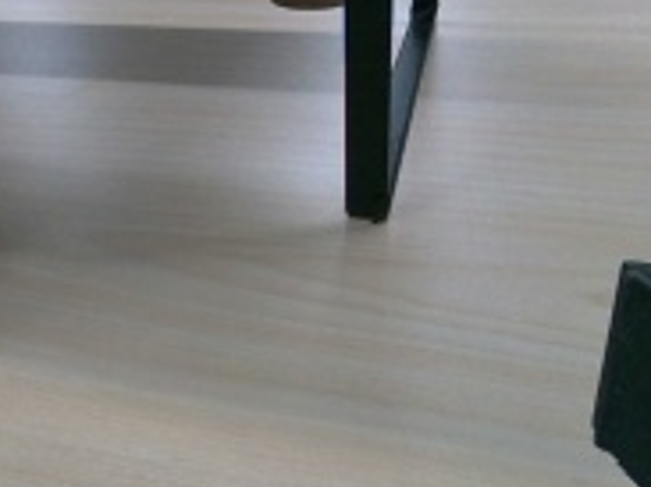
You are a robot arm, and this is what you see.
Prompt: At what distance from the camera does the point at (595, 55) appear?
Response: 0.472 metres.

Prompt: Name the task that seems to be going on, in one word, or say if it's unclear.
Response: Unclear

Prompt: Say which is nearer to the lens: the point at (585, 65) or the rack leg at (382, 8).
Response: The rack leg at (382, 8).

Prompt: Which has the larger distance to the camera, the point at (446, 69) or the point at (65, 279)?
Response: The point at (446, 69).

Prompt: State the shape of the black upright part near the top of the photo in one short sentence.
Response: It is a straight, flat-sided bar.

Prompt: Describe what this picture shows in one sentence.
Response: A black, flat-sided leg frame stands on a pale wood-grain surface, with part of a dark object at the right edge and a sliver of something brownish at the top.

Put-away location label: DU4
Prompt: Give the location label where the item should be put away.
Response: Location DU4

